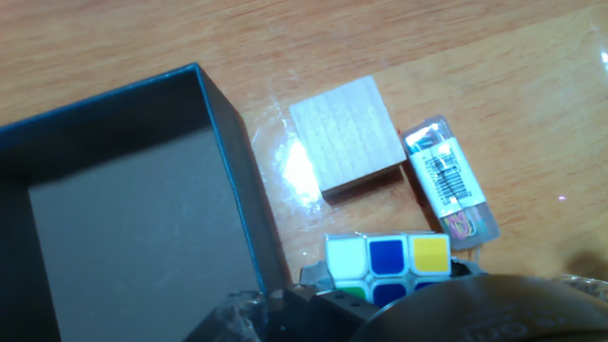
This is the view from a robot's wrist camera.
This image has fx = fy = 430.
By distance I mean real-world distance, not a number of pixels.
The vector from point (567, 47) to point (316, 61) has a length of 160 mm.
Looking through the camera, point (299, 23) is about 287 mm away.
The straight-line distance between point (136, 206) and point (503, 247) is 230 mm.
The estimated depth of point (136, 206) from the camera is 276 mm.
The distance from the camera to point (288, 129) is 279 mm.
